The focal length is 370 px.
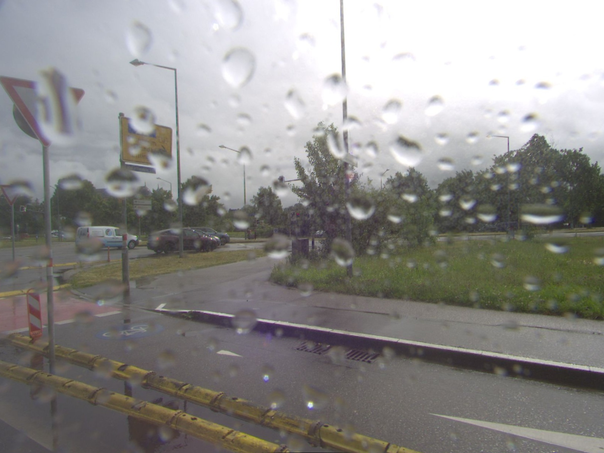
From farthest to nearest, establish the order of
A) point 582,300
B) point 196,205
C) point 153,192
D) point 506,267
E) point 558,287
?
point 153,192 → point 196,205 → point 506,267 → point 558,287 → point 582,300

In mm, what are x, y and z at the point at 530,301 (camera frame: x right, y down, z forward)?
(3770, 1179, 6029)

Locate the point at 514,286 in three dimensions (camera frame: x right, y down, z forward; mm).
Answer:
(4076, 1102, 7037)

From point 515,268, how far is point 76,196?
34.3 feet

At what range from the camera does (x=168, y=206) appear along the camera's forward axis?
221 ft

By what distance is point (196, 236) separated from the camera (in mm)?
25382

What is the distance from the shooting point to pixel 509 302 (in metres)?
6.17

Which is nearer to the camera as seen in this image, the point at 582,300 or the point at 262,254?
the point at 582,300

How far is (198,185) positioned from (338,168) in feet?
161

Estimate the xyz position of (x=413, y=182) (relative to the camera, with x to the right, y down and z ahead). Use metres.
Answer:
(17.85, -6.68, 58.88)

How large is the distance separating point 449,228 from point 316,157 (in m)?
58.6

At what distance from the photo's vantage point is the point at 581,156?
3620cm

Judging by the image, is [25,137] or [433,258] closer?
[25,137]

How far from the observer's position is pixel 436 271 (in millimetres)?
10084

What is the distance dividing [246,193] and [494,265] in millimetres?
33689

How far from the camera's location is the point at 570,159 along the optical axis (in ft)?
110

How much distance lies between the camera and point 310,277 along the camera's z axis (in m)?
9.89

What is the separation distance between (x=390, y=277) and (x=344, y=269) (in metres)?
1.86

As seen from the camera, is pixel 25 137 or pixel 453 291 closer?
pixel 25 137

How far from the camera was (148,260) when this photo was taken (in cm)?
1747

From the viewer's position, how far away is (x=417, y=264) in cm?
1211

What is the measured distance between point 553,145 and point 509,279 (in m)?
35.6

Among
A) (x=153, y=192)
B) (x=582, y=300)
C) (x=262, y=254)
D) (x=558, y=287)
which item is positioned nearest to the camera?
(x=582, y=300)
